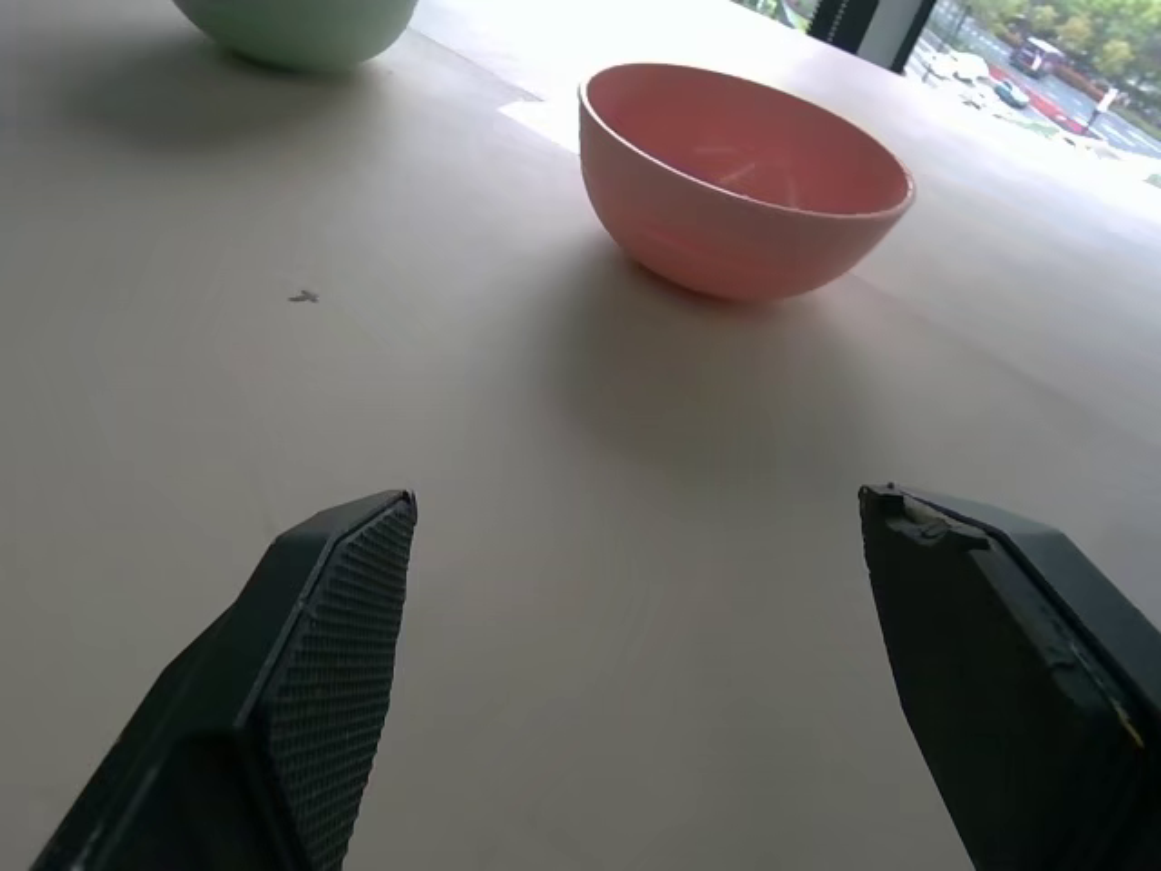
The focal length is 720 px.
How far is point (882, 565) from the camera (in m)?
0.092
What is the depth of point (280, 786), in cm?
6.0
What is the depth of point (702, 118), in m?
0.310
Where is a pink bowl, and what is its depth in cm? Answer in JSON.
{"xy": [712, 153], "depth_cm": 31.3}
